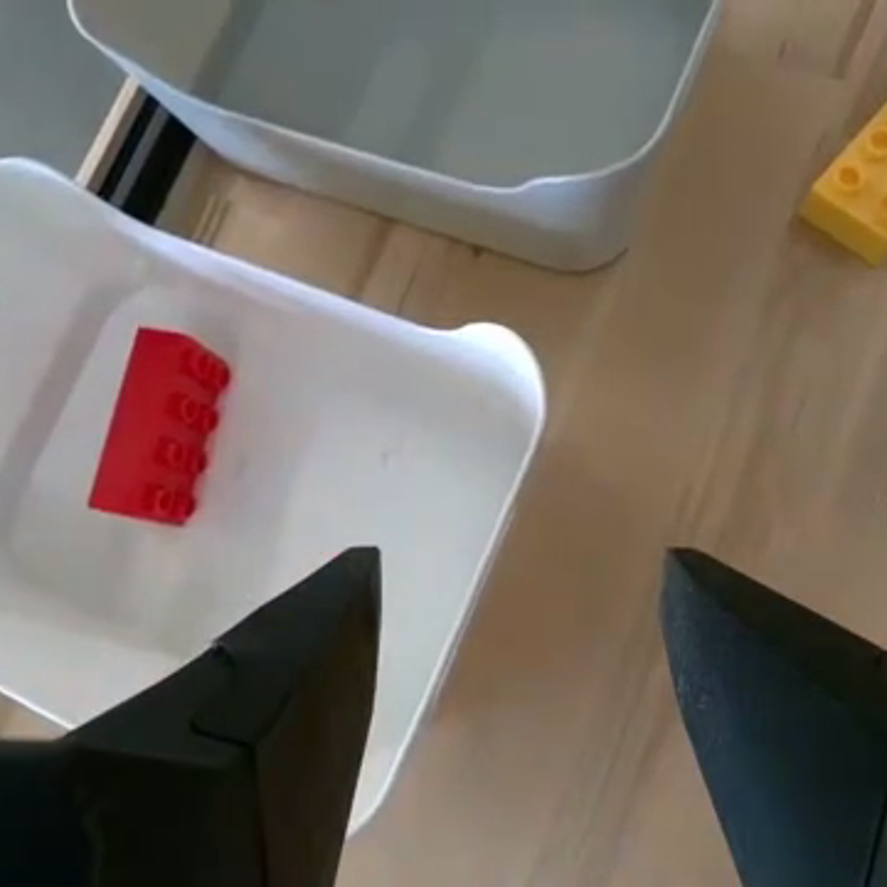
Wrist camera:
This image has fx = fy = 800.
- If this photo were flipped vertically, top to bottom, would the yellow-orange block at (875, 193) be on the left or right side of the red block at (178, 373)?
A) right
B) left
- A)
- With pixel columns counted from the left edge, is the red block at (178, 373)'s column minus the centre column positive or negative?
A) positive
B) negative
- B)
